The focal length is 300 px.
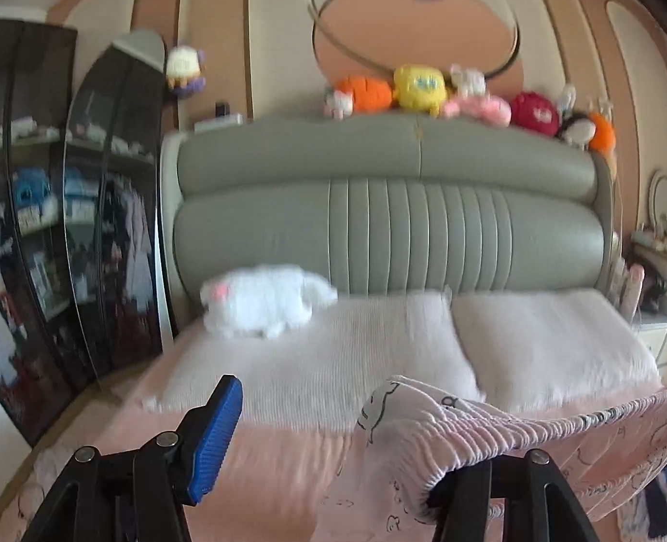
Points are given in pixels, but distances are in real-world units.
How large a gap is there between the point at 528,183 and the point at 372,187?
1.607ft

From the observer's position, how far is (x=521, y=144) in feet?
2.30

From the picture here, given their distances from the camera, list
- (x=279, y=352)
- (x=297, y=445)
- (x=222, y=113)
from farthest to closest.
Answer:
(x=222, y=113) → (x=279, y=352) → (x=297, y=445)

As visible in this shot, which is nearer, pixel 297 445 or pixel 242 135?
pixel 297 445

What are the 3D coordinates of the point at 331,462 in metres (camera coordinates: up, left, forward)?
(-0.306, -0.002, 0.408)

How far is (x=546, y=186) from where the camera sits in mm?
725

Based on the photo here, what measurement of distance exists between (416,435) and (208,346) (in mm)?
655

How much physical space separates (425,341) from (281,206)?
1.724 ft

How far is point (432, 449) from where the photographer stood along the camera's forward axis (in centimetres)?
7.1

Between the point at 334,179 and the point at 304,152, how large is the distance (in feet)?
0.38

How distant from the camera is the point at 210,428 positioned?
74mm

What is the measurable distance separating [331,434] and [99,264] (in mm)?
1322

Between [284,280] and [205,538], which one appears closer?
[205,538]

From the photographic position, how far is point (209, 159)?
2.689 feet

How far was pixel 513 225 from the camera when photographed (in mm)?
734

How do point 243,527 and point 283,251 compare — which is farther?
point 283,251

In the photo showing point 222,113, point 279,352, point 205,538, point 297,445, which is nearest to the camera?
point 205,538

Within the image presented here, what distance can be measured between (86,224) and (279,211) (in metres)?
0.99

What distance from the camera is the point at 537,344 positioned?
568mm

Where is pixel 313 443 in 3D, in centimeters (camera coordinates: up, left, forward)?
(-29.5, 3.0, 44.7)

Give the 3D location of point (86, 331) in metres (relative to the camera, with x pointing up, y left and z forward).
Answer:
(-0.257, 1.159, 1.020)

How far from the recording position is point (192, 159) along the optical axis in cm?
82.2

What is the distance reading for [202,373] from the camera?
57.5 centimetres
